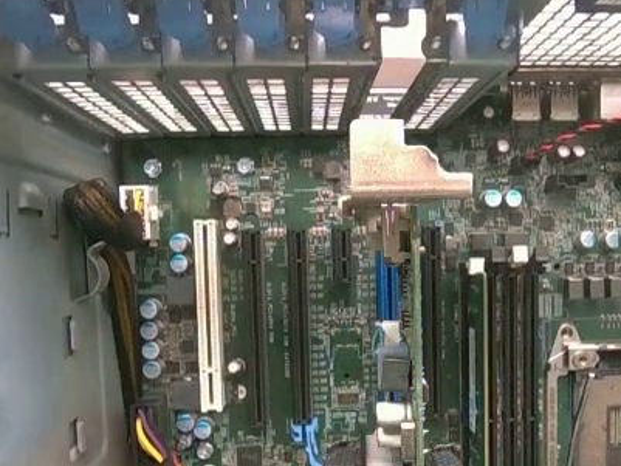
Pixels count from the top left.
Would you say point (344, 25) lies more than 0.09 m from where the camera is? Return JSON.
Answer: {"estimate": true}
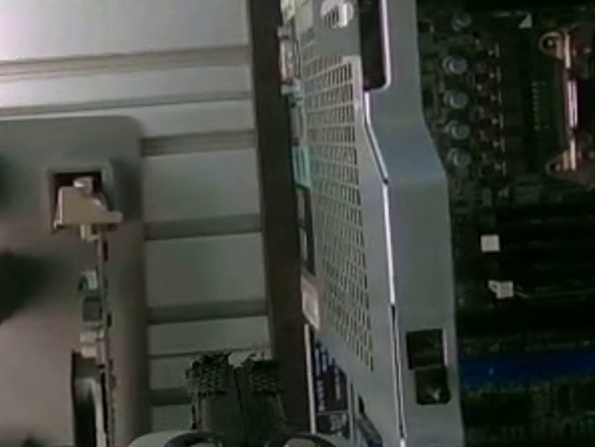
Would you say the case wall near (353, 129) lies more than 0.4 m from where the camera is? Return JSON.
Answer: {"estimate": false}
